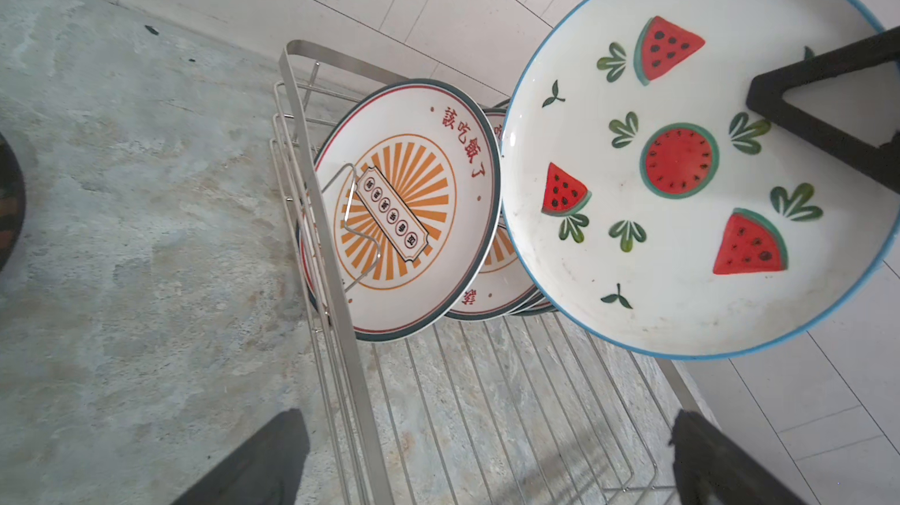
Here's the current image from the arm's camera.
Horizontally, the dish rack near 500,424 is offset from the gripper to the right.
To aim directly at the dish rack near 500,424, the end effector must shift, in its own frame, down.
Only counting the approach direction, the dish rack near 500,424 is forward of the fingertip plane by 17 centimeters.
